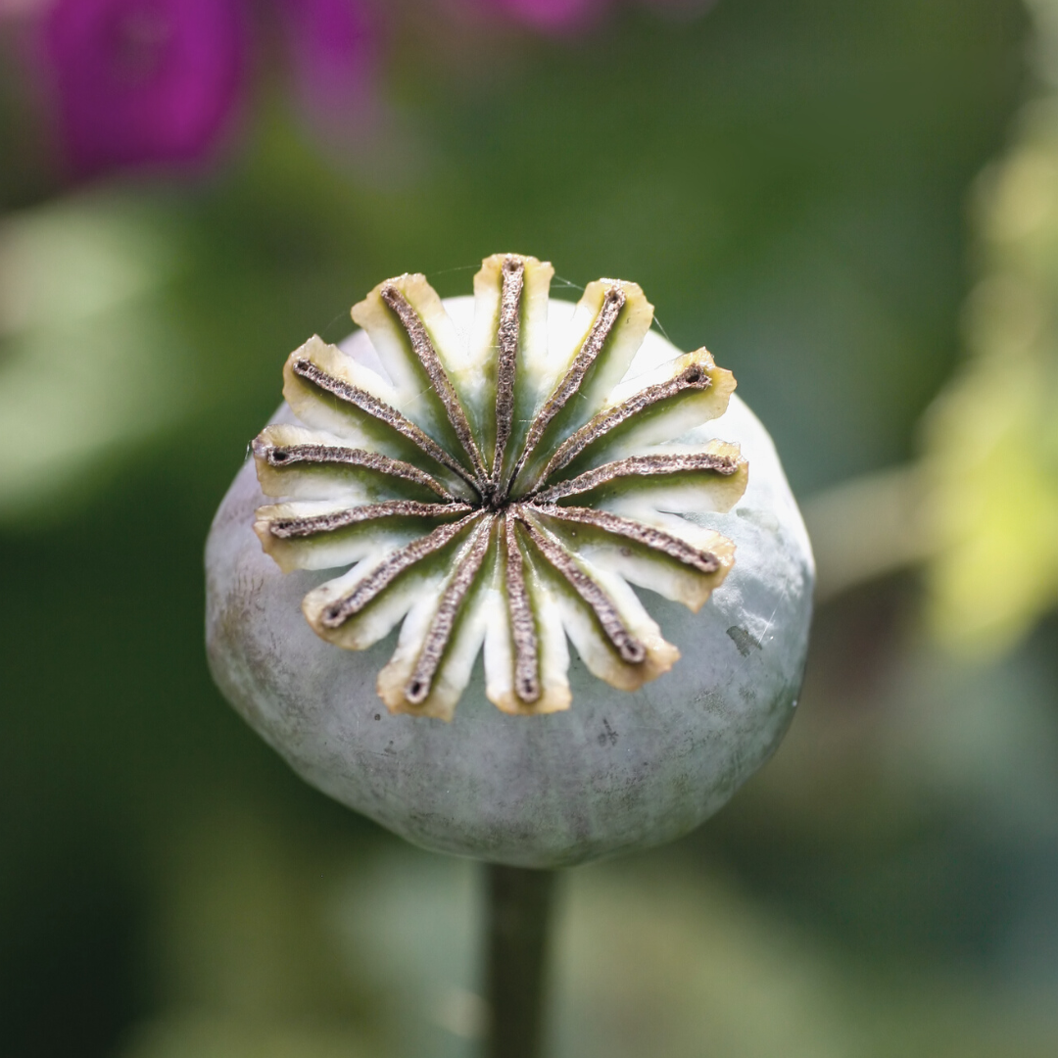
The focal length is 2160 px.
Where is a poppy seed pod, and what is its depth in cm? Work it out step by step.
Position in the image: (511, 571)
Opposite edges: (278, 414), (769, 753)
Size in pixels = sqrt((769 - 278)**2 + (753 - 414)**2) = 597 px
Actual size ~ 3.6 cm
Distance from the camera = focal length * actual size / size in pixels = 2160 * 3.6 / 597 = 13.0 cm
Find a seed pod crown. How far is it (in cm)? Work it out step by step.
Position in the image: (499, 487)
Opposite edges: (262, 487), (744, 487)
Size in pixels = 744 - 262 = 482 px
Actual size ~ 2.9 cm
Distance from the camera = focal length * actual size / size in pixels = 2160 * 2.9 / 482 = 13.0 cm
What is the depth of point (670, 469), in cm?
13.1
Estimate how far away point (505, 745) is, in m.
0.129
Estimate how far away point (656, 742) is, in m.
0.130
